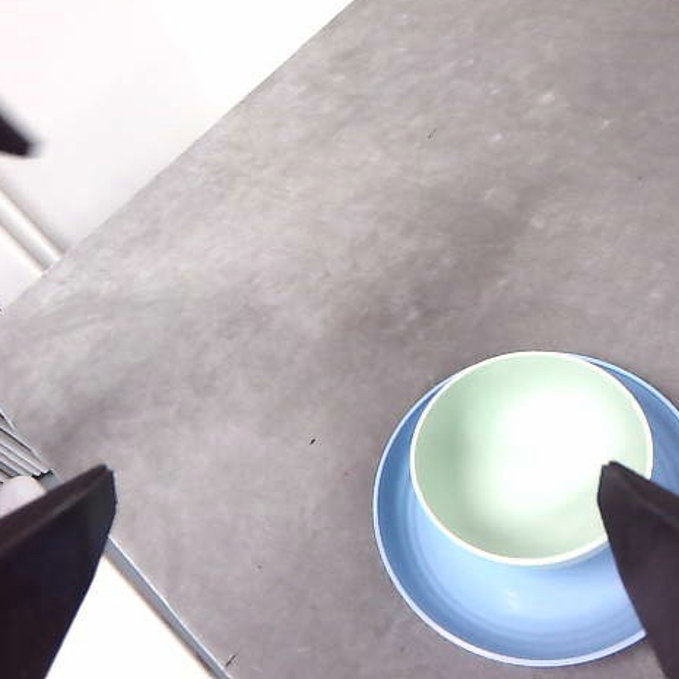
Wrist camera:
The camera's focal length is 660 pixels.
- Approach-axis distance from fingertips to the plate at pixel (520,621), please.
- Around 183 millimetres.
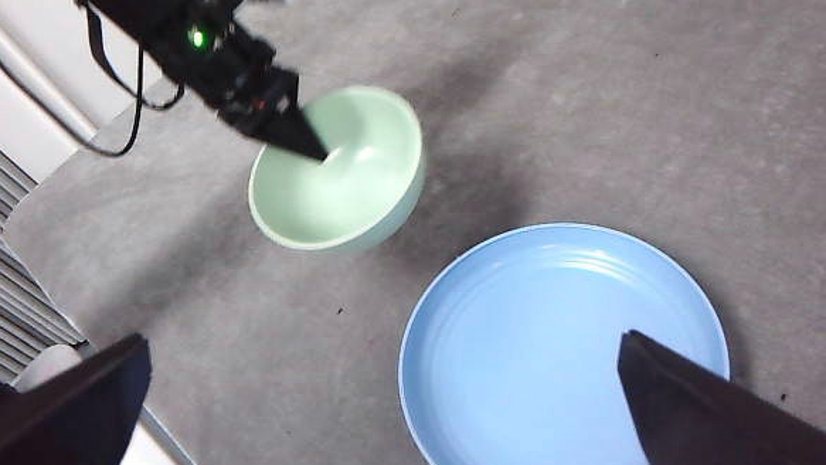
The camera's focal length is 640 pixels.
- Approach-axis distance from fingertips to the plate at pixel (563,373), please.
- Around 236 millimetres.
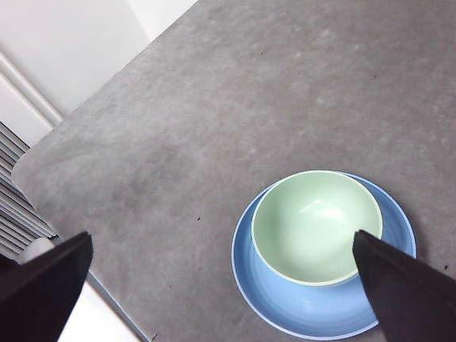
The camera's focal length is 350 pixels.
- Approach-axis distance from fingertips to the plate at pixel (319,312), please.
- Around 186 millimetres.
